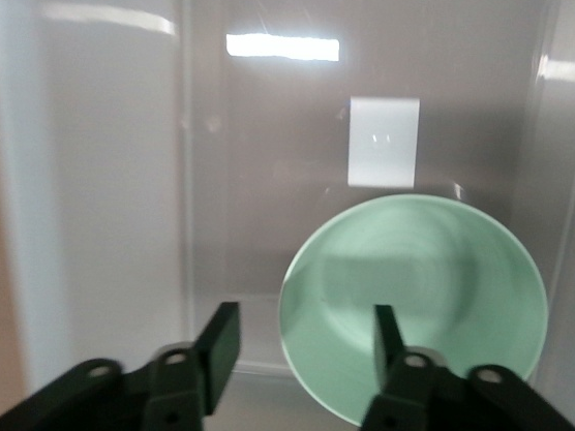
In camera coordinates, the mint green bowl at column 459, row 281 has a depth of 22.2cm.
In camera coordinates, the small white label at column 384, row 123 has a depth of 20.9cm.
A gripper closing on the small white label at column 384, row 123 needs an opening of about 3.5cm.
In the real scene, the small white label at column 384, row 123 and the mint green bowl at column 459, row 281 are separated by 9.7cm, point to point.
